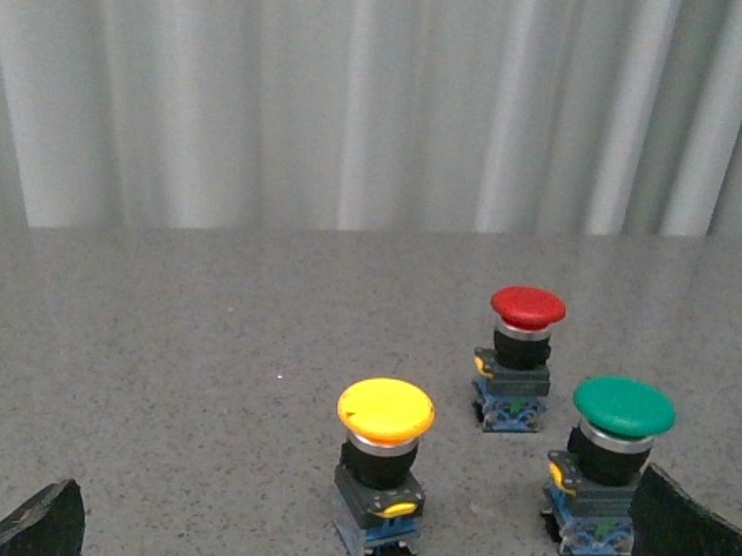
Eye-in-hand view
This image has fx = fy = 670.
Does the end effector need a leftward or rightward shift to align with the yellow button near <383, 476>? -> right
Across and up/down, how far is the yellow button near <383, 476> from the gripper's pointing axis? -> It's 3.0 centimetres right and 10.5 centimetres down in the gripper's frame.
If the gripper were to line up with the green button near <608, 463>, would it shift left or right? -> Right, as far as I can tell.
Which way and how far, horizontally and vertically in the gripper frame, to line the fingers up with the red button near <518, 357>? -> Aligning the claw with the red button near <518, 357> in gripper coordinates takes 11.6 centimetres right and 10.8 centimetres down.
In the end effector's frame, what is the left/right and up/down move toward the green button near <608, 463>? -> To center the green button near <608, 463> on the tool axis, the gripper moves 12.3 centimetres right and 10.3 centimetres down.
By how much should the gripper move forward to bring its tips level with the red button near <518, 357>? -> About 22.8 centimetres.
